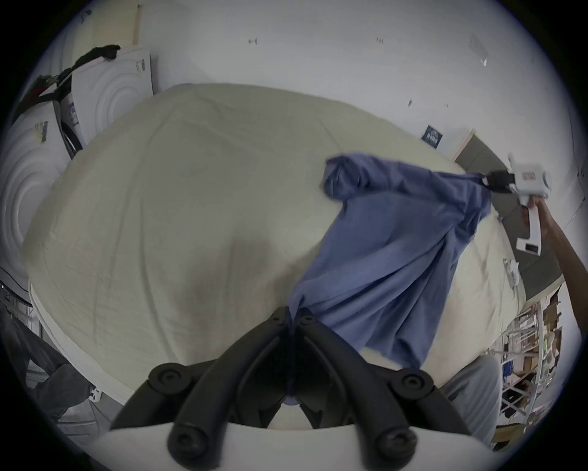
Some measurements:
(1) What's the camera depth reading for point (208,200)?
Solution: roughly 21.2 centimetres
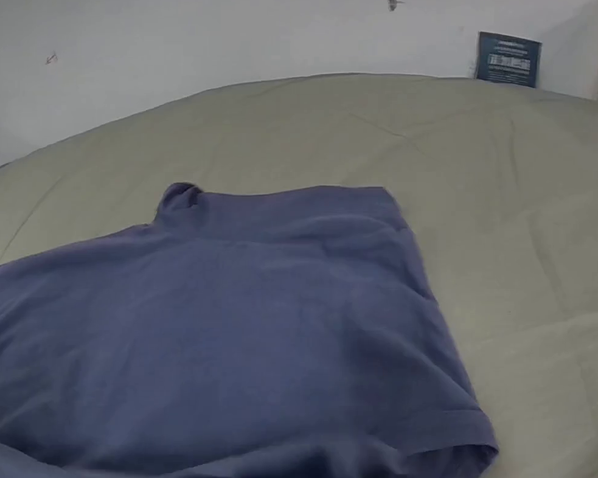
(2) What's the camera depth reading for point (333,153)?
Solution: roughly 37.7 centimetres
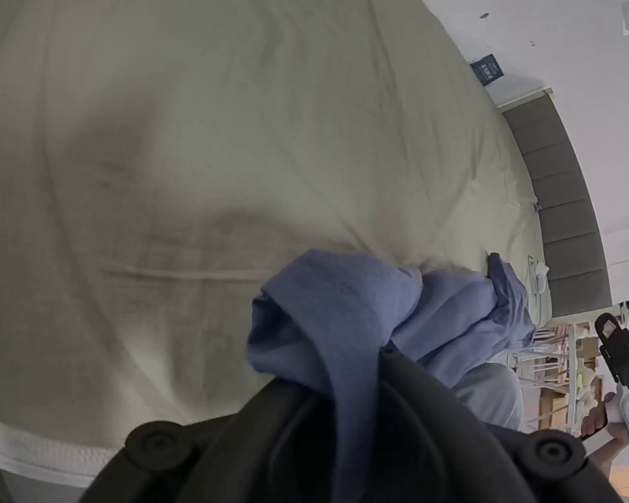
(3) What's the camera depth reading for point (424,216)?
Solution: roughly 29.8 centimetres
